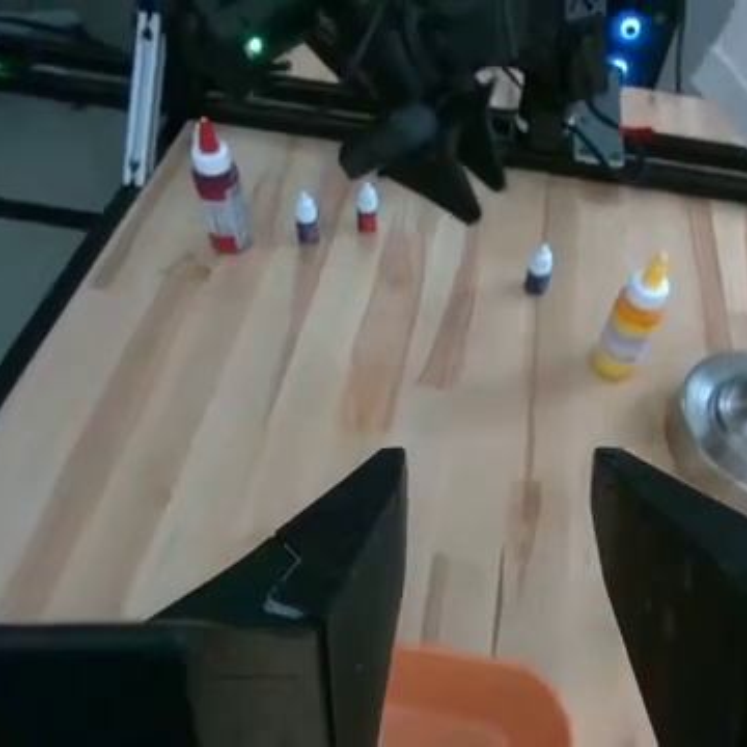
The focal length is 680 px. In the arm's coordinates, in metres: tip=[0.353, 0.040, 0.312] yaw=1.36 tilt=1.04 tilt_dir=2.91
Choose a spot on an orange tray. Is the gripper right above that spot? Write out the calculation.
Orange tray: pixel (467, 702)
Spot straight below the gripper: below the image
Gap right in the image ≈ 0.011 m
Gap up in the image ≈ 0.033 m
Image right, in the arm's axes = (cos(yaw), sin(yaw)) = (cos(1.36), sin(1.36)) = (0.209, 0.978)
Image up, in the arm's axes = (-sin(yaw), cos(yaw)) = (-0.978, 0.209)
Move = gap right · image right + gap up · image up = 0.011 · (0.209, 0.978) + 0.033 · (-0.978, 0.209) = (-0.030, 0.018) m
New position = tip + move = (0.353, 0.040) + (-0.030, 0.018) = (0.323, 0.058) m
Distance to move = √((-0.030)² + 0.018²) = 0.035 m
Lined up (within 0.02 m)? 0.035 ≥ 0.02, so no
